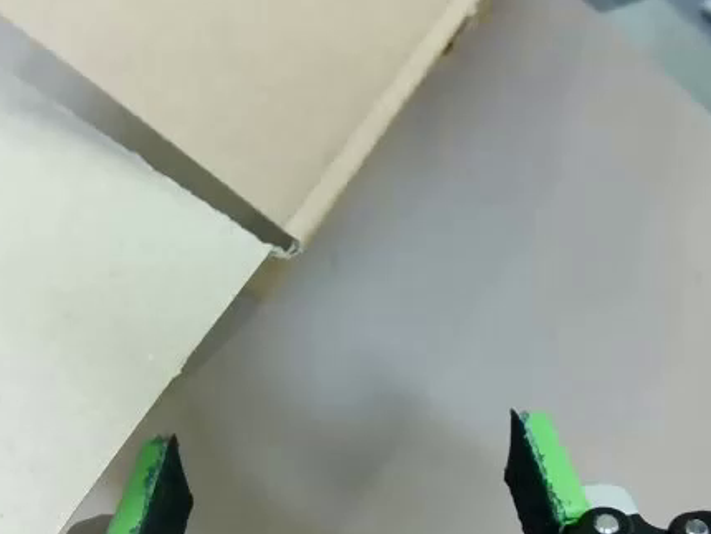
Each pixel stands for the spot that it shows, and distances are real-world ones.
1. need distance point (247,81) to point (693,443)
10.9in
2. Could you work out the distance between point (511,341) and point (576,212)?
2.9in
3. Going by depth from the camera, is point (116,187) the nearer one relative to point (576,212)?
yes
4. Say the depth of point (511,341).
10.4in
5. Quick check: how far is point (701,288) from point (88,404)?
11.7in
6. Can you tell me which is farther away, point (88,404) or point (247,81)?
point (247,81)
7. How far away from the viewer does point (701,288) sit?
11.3in
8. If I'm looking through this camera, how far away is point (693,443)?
10.7in
